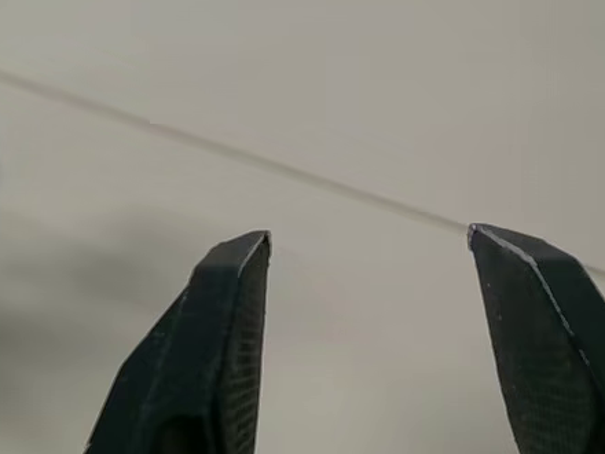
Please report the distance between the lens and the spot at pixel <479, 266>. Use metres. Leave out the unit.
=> 0.097
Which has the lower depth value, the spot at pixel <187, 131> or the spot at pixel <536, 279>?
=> spot at pixel <536, 279>
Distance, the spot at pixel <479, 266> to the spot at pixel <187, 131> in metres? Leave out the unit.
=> 0.312
